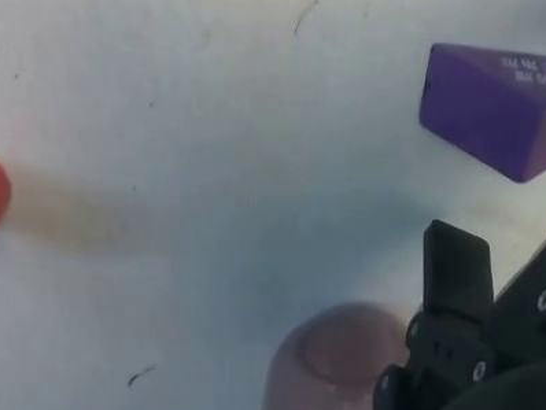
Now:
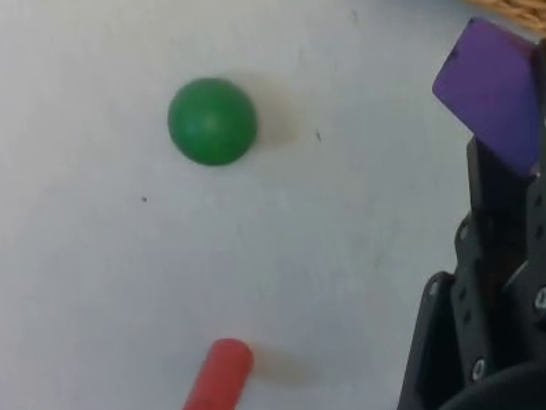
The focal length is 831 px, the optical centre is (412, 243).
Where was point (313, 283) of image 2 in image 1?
[156, 50]
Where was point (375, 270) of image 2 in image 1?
[290, 42]
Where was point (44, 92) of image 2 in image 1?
out of view
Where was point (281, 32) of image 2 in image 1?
out of view
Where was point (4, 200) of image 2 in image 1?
out of view
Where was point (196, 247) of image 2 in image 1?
out of view
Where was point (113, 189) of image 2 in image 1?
out of view
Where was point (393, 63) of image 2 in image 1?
out of view
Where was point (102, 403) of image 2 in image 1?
out of view
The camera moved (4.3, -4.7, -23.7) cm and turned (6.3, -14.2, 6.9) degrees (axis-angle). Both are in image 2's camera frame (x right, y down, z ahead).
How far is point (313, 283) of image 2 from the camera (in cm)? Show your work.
In image 1: (156, 50)
Lens distortion: small
Without the rotation = (156, 50) rotated by (-6.3, 14.2, -6.9) degrees = (357, 169)
Shift in y = 169 - 283 = -114 px
Pixels from centre = 169 - 243 = -74 px
Depth = (focal length * move down - pixels from centre * move ahead) / shift = (831 * (-4.7) - (-74) * (-23.7)) / (-114) = (-3905.7 - 1753.8) / (-114) = -5659.5 / (-114) = 49.6 cm
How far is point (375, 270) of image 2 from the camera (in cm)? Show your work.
In image 1: (290, 42)
Lens distortion: small
Without the rotation = (290, 42) rotated by (-6.3, 14.2, -6.9) degrees = (480, 141)
Shift in y = 141 - 270 = -129 px
Pixels from centre = 141 - 243 = -102 px
Depth = (focal length * move down - pixels from centre * move ahead) / shift = (831 * (-4.7) - (-102) * (-23.7)) / (-129) = (-3905.7 - 2417.4) / (-129) = -6323.1 / (-129) = 49.0 cm
